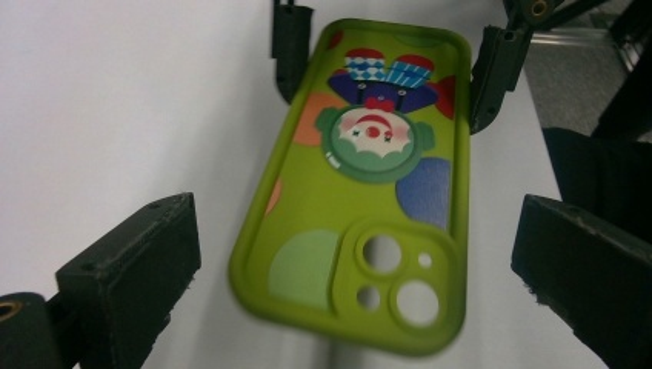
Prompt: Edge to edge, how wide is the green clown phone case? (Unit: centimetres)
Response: 7.3

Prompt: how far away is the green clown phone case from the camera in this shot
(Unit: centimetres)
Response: 10.5

